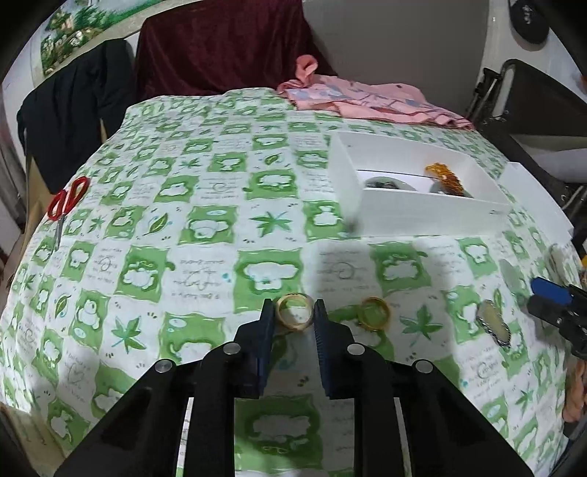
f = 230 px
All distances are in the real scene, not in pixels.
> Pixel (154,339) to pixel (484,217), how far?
28.6 cm.
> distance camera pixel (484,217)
15.9 cm.
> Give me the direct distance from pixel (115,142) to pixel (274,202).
40.0 cm.
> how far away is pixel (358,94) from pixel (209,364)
53.0 cm.
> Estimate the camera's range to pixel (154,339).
11.0 cm.
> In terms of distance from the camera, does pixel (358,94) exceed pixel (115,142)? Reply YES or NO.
YES.
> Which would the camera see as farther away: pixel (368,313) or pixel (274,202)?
Pixel (274,202).
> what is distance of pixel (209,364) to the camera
6.7 cm.
